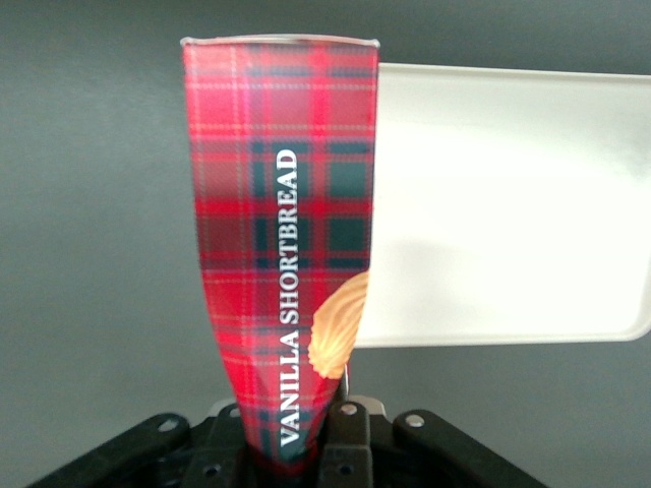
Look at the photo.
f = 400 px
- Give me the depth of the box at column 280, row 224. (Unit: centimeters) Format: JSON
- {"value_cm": 8.6}
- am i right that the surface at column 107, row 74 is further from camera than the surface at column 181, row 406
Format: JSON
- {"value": false}
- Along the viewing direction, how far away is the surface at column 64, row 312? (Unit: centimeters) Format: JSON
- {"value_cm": 37.3}
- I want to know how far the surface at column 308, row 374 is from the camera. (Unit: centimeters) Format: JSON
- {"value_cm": 9.3}
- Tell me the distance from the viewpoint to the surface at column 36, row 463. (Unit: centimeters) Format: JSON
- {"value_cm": 39.7}
